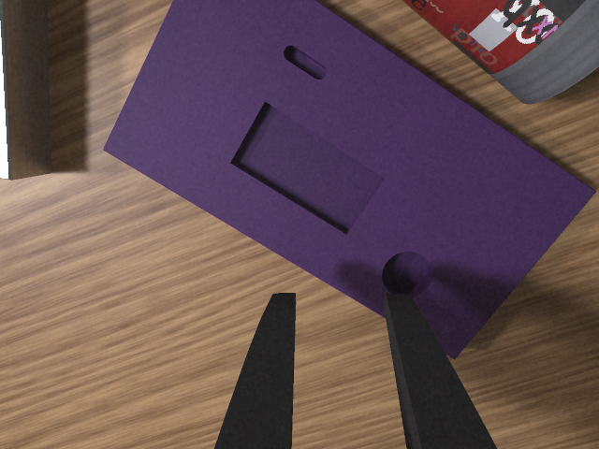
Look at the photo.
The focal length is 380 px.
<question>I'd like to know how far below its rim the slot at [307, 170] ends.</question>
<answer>0.004 m</answer>
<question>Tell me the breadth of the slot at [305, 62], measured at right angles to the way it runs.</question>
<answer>0.005 m</answer>
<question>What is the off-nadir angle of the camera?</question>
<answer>15°</answer>
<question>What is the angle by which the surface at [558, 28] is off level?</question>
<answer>32°</answer>
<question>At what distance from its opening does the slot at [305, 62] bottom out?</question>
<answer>0.005 m</answer>
